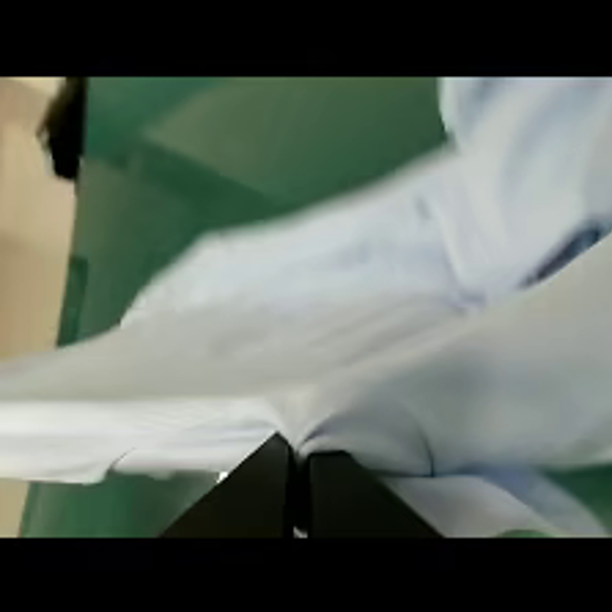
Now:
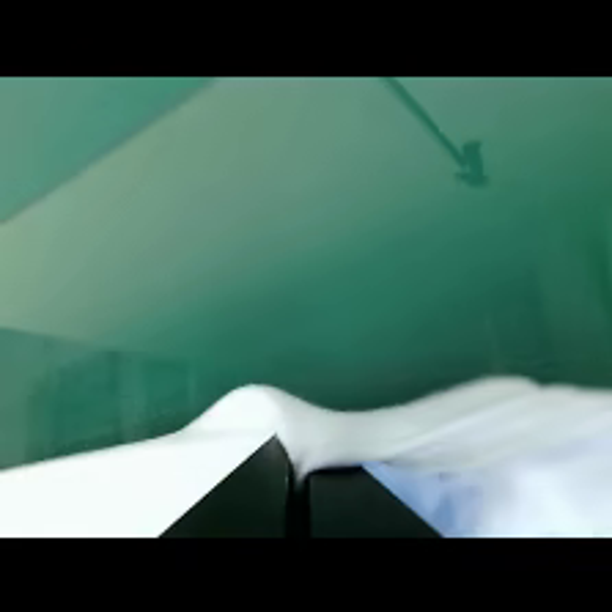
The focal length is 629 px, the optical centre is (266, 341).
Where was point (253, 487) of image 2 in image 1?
on the gripper
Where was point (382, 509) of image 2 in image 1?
on the gripper
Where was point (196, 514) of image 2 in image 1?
on the gripper
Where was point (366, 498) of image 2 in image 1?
on the gripper
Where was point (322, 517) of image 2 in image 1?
on the gripper
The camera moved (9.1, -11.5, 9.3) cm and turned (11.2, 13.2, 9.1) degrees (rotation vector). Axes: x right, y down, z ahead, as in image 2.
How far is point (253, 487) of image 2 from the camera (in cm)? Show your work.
Match in image 1: it moves with the camera, so can't triangulate
Depth ≈ 14.9 cm
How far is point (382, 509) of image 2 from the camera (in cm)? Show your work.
Match in image 1: it moves with the camera, so can't triangulate
Depth ≈ 13.5 cm
